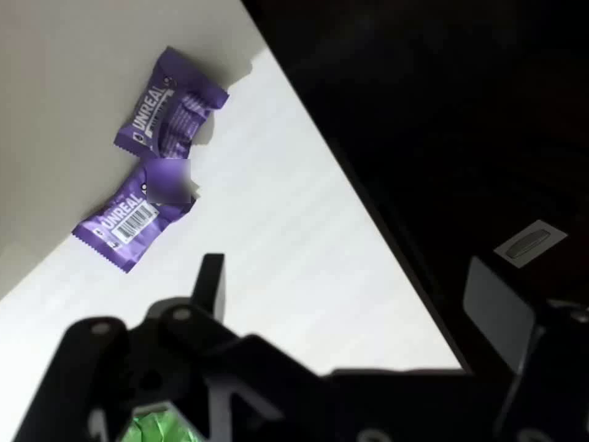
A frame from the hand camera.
Q: Need the farther of the point at column 7, row 140 and the point at column 213, row 197 from the camera.
A: My answer is the point at column 213, row 197.
Q: Measure how far the point at column 203, row 69 and the point at column 204, row 175 are from each other. Give it in meters.
A: About 0.071m apart.
Q: distance from camera to the point at column 204, row 175 in meters?
A: I'd estimate 0.313m.
Q: How far back from the lens is the point at column 203, row 69 in meters?
A: That's 0.285m.
Q: Camera distance of the point at column 226, row 241 in meters?
A: 0.338m or so.
Q: Where along the depth axis is the point at column 74, row 274, counting from the camera in meters?
A: Roughly 0.309m from the viewpoint.
Q: Looking at this photo, what's the depth of the point at column 202, row 193 in meters?
A: Around 0.318m.
